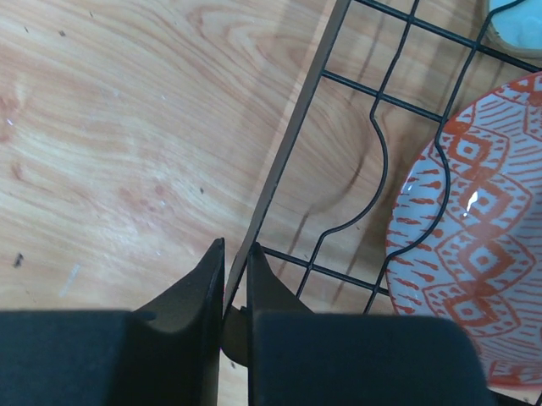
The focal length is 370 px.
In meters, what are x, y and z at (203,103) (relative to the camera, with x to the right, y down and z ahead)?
(-0.036, -0.053, 0.194)

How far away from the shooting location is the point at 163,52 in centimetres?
18.9

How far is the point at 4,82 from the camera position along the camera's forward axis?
18.4 cm

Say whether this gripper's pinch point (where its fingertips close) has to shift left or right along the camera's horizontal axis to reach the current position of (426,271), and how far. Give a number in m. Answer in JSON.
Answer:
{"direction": "right", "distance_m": 0.090}

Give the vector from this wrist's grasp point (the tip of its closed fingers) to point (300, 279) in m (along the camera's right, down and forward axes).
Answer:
(0.030, 0.025, 0.060)

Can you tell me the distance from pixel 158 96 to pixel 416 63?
14.0cm

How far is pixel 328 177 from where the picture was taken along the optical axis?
0.203 meters

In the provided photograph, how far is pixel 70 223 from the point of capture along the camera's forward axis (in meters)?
0.195

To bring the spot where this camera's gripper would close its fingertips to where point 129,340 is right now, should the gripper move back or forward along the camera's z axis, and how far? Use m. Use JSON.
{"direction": "back", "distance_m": 0.111}

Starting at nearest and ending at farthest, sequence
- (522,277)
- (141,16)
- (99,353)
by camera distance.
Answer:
(99,353) → (522,277) → (141,16)

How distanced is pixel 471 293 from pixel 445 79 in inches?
4.46

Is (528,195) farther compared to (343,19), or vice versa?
(343,19)

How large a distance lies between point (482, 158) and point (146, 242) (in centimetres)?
17.7

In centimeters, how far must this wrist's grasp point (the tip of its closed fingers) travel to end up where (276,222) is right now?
5.8

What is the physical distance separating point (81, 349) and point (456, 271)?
0.183 meters

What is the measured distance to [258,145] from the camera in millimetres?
199

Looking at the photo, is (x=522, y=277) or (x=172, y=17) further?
(x=172, y=17)

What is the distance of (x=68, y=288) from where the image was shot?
19.9 cm

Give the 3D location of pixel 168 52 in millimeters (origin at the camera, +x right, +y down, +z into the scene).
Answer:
(-55, -80, 189)

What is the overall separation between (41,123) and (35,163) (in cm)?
2.2

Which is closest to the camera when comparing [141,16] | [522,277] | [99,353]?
[99,353]

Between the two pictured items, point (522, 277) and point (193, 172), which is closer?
point (522, 277)

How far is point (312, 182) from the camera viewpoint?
0.203 meters

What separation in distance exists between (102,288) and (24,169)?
7.8 centimetres

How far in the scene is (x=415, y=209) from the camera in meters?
0.188

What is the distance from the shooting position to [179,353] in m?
0.048

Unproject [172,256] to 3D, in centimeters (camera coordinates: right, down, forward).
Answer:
(-5.5, 3.0, 20.2)
